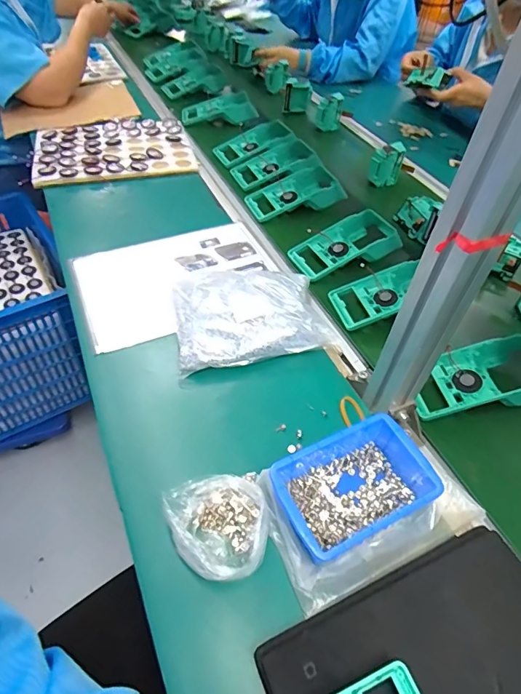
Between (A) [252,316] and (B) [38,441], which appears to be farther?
(B) [38,441]

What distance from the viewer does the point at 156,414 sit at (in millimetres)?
525

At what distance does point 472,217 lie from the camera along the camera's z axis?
31.0 cm

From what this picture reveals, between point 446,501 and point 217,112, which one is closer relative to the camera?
point 446,501

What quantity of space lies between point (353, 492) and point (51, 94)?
3.747ft

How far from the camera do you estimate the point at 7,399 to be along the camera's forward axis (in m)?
1.039

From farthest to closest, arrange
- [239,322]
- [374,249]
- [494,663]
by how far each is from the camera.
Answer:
[374,249]
[239,322]
[494,663]

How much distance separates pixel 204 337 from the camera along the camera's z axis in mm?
551

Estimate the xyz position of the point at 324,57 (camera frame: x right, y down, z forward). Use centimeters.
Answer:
(18.9, -86.1, 126.3)

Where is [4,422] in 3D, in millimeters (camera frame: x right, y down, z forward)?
(-648, 190, 1073)

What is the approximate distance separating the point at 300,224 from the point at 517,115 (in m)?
0.581

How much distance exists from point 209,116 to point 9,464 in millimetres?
1078

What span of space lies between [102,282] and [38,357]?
17.59 inches

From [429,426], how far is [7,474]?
1152 millimetres

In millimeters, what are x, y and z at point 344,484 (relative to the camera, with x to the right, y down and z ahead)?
(90, 146, 452)

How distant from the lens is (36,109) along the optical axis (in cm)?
102.6

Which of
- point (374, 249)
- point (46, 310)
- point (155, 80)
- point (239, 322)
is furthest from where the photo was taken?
point (155, 80)

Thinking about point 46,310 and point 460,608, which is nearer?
point 460,608

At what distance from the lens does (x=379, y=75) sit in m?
1.386

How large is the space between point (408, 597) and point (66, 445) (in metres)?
1.074

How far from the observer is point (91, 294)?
2.200 ft

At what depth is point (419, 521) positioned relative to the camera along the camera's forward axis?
1.416ft

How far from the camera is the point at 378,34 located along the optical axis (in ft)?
4.175
